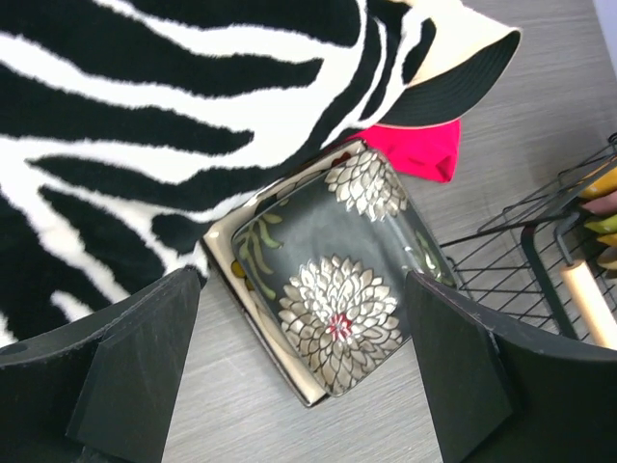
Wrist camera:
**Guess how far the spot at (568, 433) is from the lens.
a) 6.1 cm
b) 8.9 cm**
a

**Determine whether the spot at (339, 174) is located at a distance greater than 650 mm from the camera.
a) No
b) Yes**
a

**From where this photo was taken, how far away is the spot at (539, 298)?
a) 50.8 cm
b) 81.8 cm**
a

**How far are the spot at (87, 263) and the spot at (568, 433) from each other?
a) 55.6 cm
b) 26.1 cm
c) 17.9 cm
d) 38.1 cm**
b

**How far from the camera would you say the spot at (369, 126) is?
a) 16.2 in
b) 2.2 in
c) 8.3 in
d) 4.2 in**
a

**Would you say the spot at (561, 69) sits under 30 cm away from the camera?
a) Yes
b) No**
b

